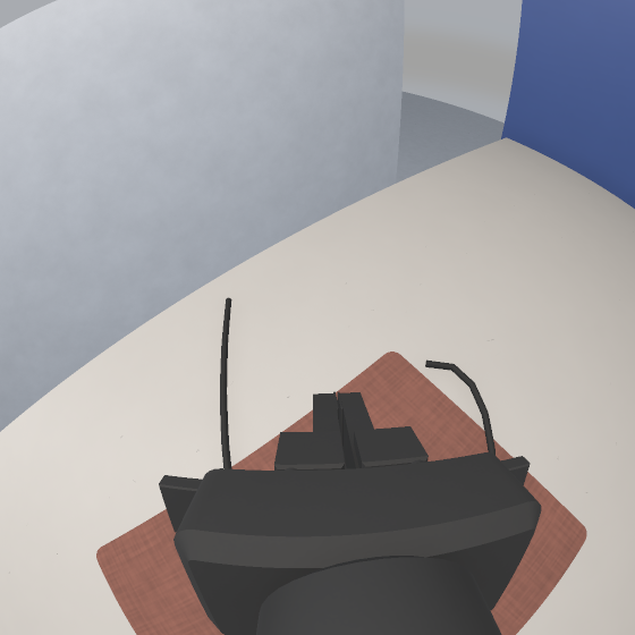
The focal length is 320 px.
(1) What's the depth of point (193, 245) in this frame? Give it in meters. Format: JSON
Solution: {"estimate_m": 0.615}
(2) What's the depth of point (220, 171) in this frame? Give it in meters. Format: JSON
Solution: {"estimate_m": 0.553}
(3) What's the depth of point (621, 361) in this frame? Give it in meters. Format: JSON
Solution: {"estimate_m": 0.210}
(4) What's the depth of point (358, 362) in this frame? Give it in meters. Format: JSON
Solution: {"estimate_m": 0.237}
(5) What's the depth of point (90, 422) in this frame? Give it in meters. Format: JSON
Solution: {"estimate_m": 0.211}
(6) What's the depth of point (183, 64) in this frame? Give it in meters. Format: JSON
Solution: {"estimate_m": 0.372}
